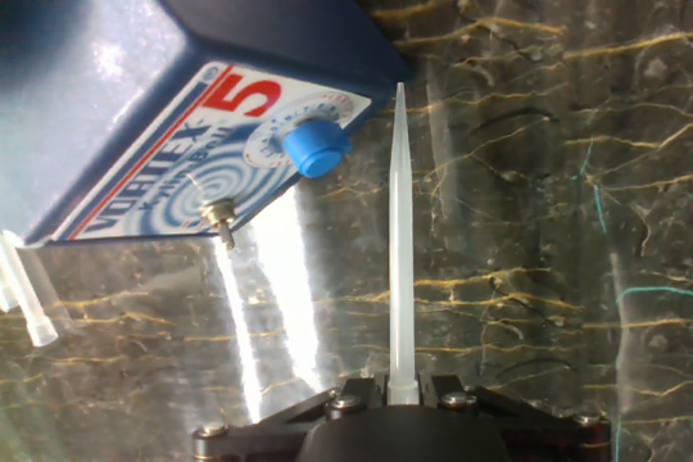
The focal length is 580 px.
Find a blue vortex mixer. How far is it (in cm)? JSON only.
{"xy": [166, 116], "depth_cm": 18.3}
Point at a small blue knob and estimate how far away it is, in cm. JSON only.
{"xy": [313, 146], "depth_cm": 22.7}
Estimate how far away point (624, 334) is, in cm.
32.3
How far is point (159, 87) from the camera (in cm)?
17.0
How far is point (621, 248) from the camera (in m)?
0.303
